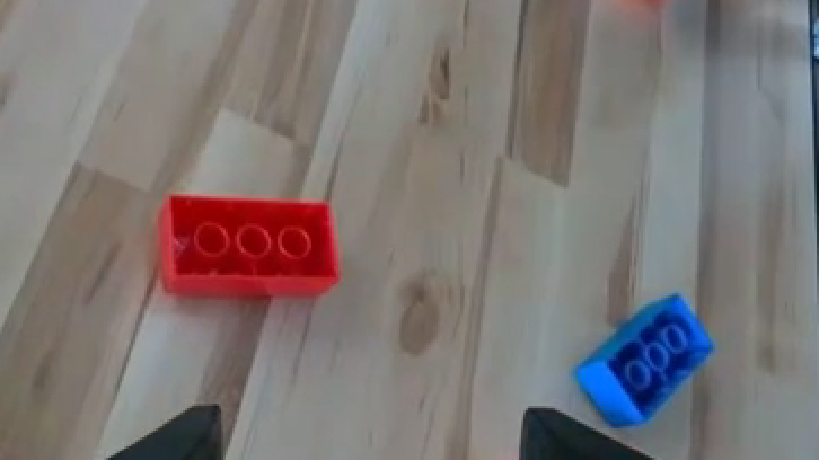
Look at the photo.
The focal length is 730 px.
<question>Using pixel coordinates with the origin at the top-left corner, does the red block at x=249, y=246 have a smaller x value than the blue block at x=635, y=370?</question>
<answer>yes</answer>
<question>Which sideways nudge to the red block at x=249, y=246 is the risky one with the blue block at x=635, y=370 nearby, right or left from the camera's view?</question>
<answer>right</answer>
